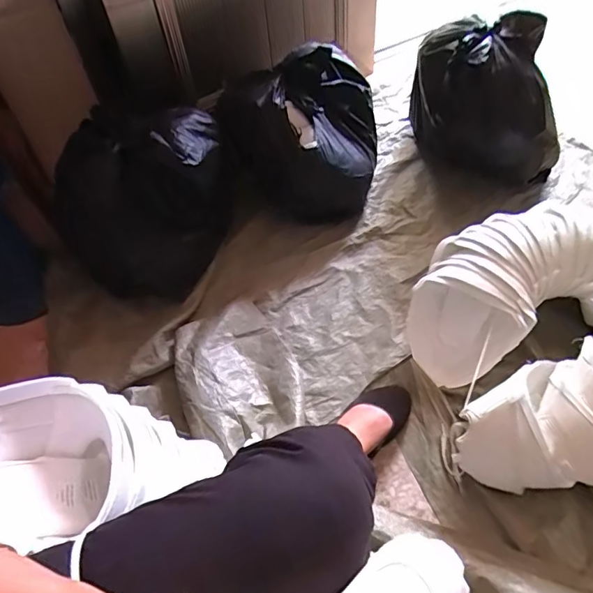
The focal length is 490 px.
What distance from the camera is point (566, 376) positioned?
0.774 meters

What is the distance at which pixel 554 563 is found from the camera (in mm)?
697

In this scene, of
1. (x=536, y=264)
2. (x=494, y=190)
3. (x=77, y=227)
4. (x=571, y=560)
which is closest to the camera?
(x=571, y=560)

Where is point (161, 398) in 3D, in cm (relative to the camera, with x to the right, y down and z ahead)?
(-25.5, 19.3, 91.6)

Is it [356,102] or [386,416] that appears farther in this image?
[356,102]

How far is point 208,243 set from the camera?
108.2 centimetres

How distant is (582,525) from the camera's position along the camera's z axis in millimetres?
721

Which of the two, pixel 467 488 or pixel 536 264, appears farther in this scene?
pixel 536 264

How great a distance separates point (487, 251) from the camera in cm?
90.2

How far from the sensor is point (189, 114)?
98.4 cm

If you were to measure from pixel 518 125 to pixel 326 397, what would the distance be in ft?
2.407

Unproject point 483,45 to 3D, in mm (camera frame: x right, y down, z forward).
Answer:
(394, -530, 1027)

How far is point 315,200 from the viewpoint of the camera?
1.103 meters

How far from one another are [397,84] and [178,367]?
1.153 meters

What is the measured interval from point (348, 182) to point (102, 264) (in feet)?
1.866

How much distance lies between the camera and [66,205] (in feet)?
3.301

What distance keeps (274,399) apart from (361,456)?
25.8 centimetres

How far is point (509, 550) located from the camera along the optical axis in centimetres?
71.2

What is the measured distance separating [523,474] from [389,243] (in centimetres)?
57.1

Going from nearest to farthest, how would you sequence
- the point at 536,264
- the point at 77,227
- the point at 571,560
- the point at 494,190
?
1. the point at 571,560
2. the point at 536,264
3. the point at 77,227
4. the point at 494,190

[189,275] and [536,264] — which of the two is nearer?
[536,264]

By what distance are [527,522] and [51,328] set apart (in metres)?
0.954

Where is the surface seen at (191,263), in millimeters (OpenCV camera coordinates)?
(-236, -74, 1091)
